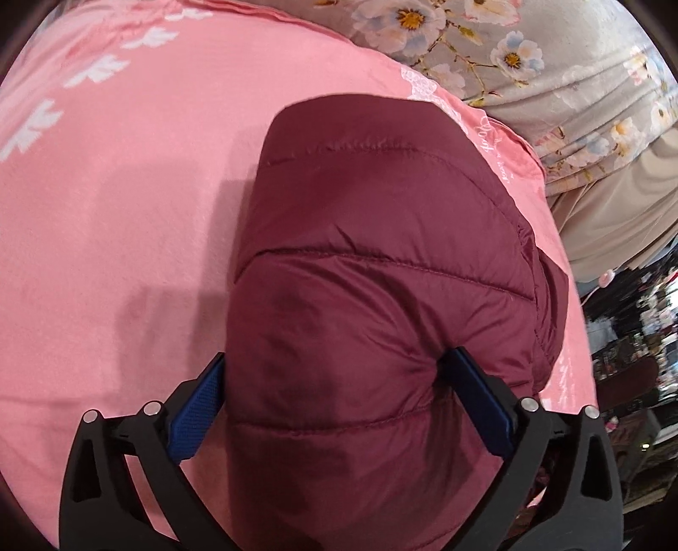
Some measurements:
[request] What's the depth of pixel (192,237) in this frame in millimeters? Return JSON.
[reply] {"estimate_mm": 150}
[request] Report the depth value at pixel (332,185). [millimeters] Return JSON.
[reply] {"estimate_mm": 98}
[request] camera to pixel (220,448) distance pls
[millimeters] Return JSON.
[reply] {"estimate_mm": 106}
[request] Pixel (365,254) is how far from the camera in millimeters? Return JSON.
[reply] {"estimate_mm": 88}
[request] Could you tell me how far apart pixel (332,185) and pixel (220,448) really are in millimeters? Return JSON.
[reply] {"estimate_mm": 141}
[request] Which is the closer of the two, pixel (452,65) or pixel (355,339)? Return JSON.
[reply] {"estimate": "pixel (355,339)"}
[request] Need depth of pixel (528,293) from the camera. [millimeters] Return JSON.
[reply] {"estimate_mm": 124}
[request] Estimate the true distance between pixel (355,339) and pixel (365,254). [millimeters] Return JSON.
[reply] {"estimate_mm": 29}
